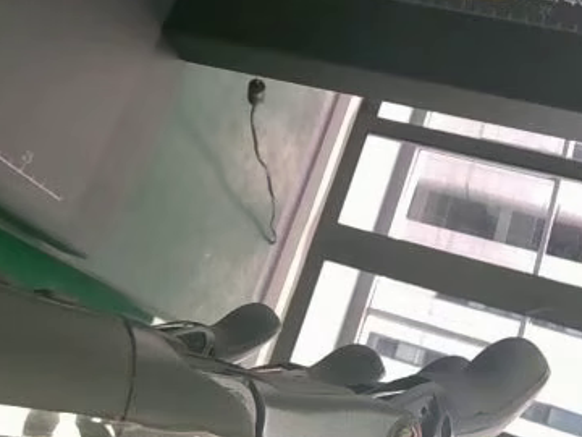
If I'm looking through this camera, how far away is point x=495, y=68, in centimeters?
39 centimeters
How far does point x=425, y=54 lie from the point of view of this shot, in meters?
0.41 meters
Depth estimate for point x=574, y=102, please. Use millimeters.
375 millimeters
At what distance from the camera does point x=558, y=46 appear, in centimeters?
39 centimeters
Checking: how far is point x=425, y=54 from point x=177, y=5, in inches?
7 inches
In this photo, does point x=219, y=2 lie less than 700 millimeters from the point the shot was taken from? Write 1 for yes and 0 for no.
1
